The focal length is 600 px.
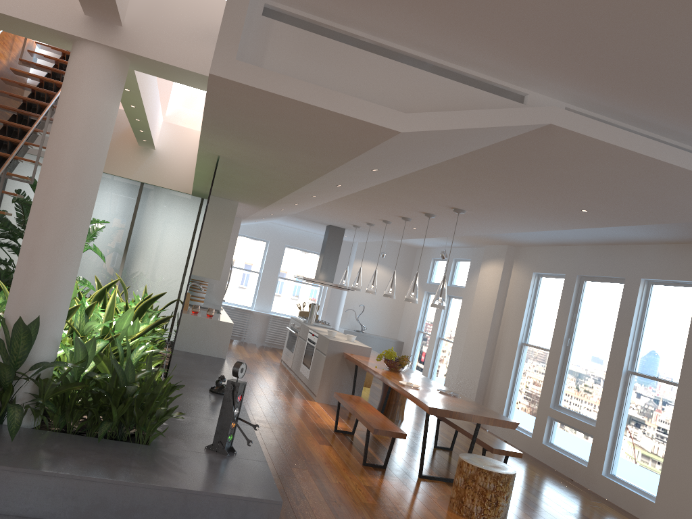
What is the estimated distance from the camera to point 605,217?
15.6 ft

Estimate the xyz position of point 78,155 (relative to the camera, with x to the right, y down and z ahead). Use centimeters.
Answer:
(-153, -59, 342)

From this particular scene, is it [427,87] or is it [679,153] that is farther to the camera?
[679,153]

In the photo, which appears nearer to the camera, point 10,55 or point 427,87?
point 427,87

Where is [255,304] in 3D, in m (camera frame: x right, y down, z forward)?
(-1.88, 0.93, 12.46)

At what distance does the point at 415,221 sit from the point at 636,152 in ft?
14.3

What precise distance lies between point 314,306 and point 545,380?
12.4 ft

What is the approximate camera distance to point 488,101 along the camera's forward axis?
2.98 m

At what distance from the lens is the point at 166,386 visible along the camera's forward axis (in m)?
3.97

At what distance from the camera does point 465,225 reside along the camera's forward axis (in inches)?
268

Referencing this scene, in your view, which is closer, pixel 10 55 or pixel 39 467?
pixel 39 467

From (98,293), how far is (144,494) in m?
3.74

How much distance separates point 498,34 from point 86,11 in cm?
228

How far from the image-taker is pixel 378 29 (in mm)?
2740

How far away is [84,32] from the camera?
3403 millimetres

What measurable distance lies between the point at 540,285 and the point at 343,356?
2.94 metres

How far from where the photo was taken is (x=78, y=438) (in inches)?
132

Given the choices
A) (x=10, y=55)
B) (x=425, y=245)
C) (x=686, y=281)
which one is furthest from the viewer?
(x=425, y=245)

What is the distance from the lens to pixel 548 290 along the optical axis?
8177mm

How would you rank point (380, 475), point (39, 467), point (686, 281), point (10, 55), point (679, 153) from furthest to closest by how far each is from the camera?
point (10, 55) → point (686, 281) → point (380, 475) → point (679, 153) → point (39, 467)

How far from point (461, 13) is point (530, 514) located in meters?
4.28

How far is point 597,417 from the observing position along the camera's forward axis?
21.6ft

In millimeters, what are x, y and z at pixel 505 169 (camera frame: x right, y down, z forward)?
(1060, -596, 3991)
